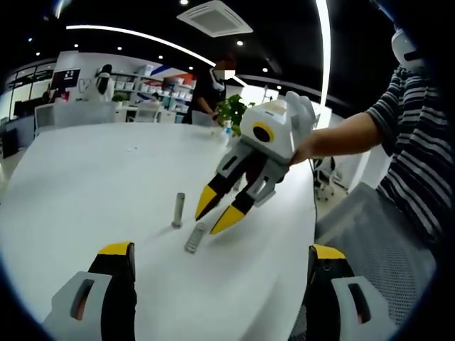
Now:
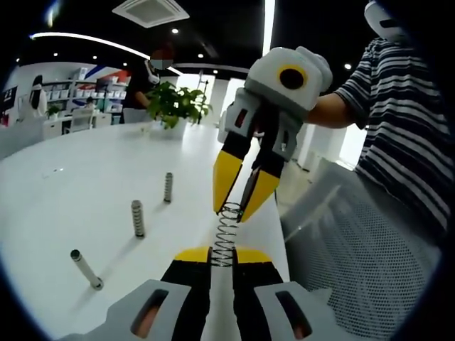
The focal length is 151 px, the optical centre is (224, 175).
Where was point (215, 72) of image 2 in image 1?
[279, 87]
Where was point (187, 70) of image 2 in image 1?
[251, 82]
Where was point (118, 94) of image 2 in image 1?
[183, 96]
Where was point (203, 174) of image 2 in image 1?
hidden
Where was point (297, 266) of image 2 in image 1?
hidden
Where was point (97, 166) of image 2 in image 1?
[175, 154]
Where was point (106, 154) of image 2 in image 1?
[182, 147]
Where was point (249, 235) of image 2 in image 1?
[290, 225]
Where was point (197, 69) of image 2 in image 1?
[262, 82]
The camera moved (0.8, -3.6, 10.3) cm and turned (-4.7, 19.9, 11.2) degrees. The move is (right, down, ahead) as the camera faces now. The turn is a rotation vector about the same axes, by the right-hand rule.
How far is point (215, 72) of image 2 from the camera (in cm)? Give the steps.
Same point in image 1: (279, 87)
Lens distortion: too large to triangulate
Estimated depth: about 429.8 cm
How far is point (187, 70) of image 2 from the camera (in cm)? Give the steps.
Same point in image 1: (251, 82)
Lens distortion: too large to triangulate
Estimated depth: about 438.5 cm
